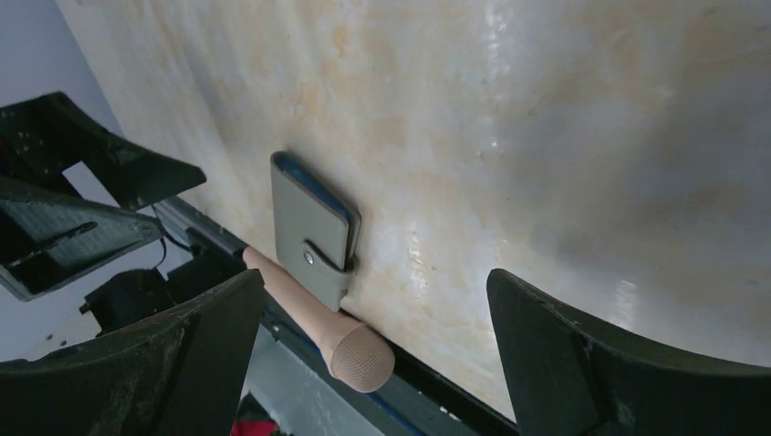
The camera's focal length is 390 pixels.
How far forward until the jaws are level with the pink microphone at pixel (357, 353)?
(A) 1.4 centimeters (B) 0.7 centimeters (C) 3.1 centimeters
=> C
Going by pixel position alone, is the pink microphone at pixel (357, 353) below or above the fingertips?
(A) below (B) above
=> A
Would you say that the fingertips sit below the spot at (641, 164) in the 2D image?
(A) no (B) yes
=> B
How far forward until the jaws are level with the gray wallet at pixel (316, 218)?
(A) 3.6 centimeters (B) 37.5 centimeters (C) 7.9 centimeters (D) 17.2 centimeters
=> C
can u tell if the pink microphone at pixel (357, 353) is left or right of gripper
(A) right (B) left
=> B
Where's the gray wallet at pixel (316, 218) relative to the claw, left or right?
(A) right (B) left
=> B
